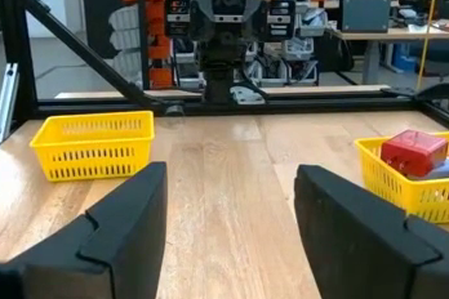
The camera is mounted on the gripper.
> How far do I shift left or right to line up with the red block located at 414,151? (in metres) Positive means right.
0.214
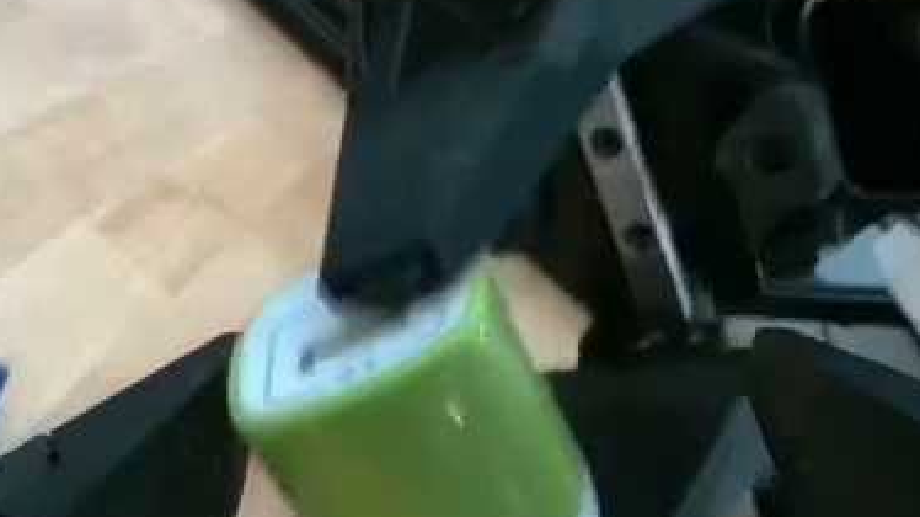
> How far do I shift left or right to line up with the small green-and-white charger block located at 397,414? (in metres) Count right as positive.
-0.013
